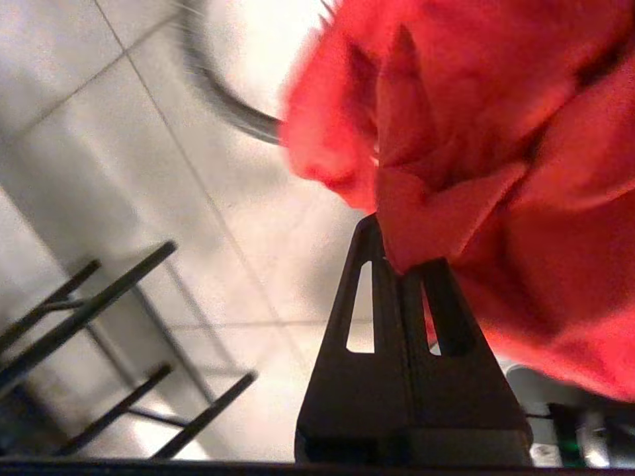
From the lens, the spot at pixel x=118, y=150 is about 88 centimetres away.
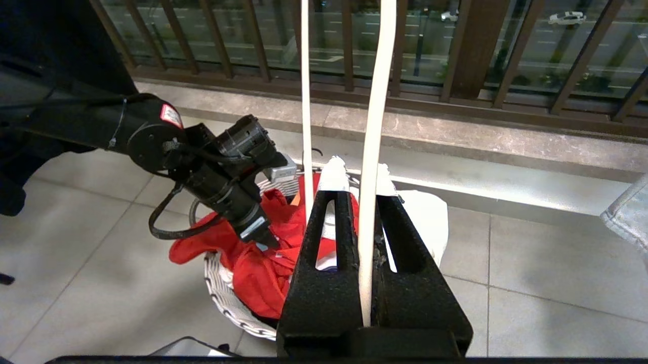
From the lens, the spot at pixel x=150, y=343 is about 86 centimetres away.
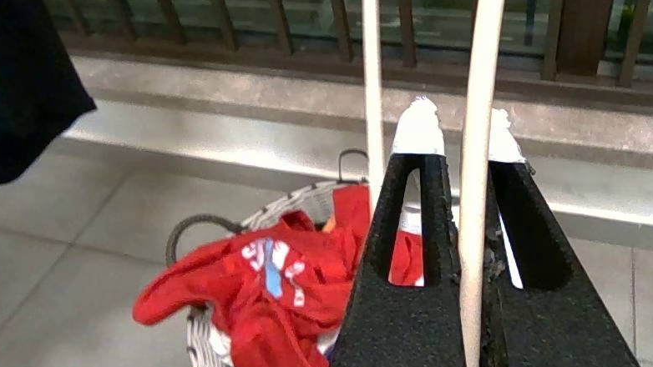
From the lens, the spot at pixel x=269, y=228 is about 78 centimetres away.
